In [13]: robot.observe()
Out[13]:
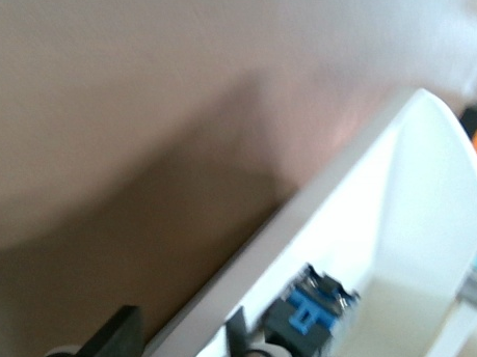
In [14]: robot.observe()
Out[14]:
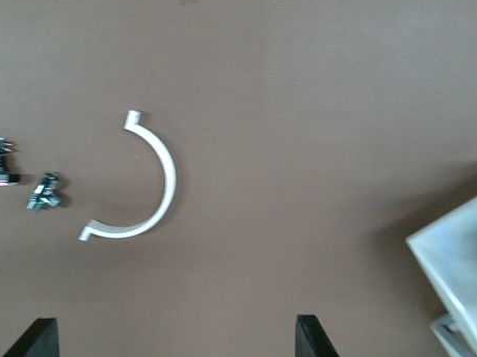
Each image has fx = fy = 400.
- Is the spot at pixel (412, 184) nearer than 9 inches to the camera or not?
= no
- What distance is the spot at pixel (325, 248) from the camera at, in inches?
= 22.7
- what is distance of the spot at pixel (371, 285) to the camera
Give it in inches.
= 23.1
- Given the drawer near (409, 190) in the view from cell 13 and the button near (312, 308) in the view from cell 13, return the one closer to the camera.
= button
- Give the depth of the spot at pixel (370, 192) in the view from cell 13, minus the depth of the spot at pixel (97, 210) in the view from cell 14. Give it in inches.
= -12.0
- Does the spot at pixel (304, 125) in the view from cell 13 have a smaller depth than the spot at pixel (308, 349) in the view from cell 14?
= no
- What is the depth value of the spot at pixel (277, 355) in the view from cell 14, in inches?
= 23.8
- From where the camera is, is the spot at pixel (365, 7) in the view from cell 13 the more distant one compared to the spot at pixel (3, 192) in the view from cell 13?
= yes
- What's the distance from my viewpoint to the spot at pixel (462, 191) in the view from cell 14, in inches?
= 22.2
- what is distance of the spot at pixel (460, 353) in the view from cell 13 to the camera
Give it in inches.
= 12.5
